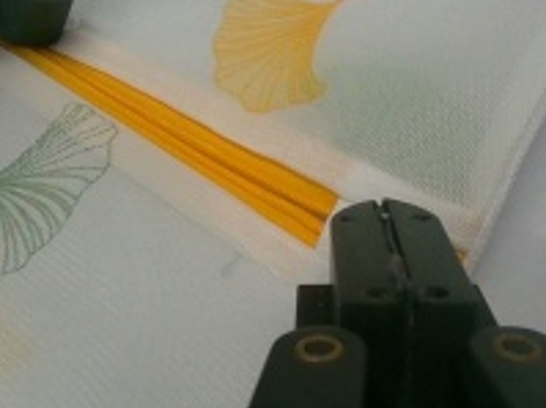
Operator: What's the camera's distance to pixel [487, 373]? In mm, please. Use a full sentence.
Robot: From the look of it, pixel [487, 373] is 62 mm from the camera.
Operator: What's the camera's distance to pixel [185, 15]? In mm, please. Use a full sentence.
Robot: From the look of it, pixel [185, 15] is 163 mm from the camera.
Operator: What's the camera's distance to pixel [481, 45]? In mm, please. Use a full sentence.
Robot: From the look of it, pixel [481, 45] is 125 mm from the camera.
Operator: What's the camera's distance to pixel [385, 401]? In mm, please. Use a full sentence.
Robot: From the look of it, pixel [385, 401] is 74 mm from the camera.
Operator: What's the camera's distance to pixel [135, 313]? In mm, please. Use a full sentence.
Robot: From the look of it, pixel [135, 313] is 128 mm from the camera.
Operator: What's the camera's distance to pixel [220, 78]? In mm, please. Use a full sentence.
Robot: From the look of it, pixel [220, 78] is 147 mm from the camera.
Operator: distance between pixel [135, 313] and pixel [385, 401]? In mm, please. Use a full sentence.
Robot: A string stretched from pixel [135, 313] to pixel [385, 401] would measure 69 mm.
Operator: Can you tell how far pixel [327, 58] is from the camera? In mm, please. Use a full sentence.
Robot: From the lens, pixel [327, 58] is about 138 mm away.
